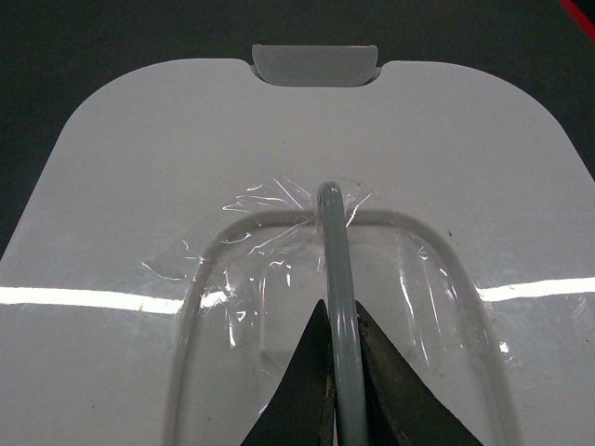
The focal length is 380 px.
dist the surface at (406, 409) to the surface at (507, 423) ... 6.4 cm.
closer to viewer the surface at (406, 409) vs the surface at (507, 423) ... The surface at (406, 409).
distance from camera to the surface at (457, 227) ... 13.9 cm.
the surface at (457, 227) to the surface at (442, 335) straight line ... 4.2 cm.
farther from camera (the surface at (442, 335) vs the surface at (141, 167)) ... The surface at (141, 167).
